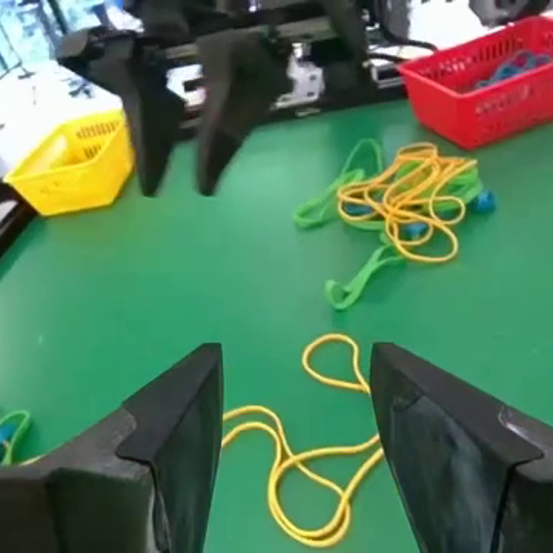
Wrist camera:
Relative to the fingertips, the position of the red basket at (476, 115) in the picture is higher.
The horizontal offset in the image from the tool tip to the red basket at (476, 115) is 0.18 m to the right.
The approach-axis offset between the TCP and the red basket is 0.34 m.
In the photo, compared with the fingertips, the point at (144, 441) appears lower.
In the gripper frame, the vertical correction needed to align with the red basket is 0.04 m up.
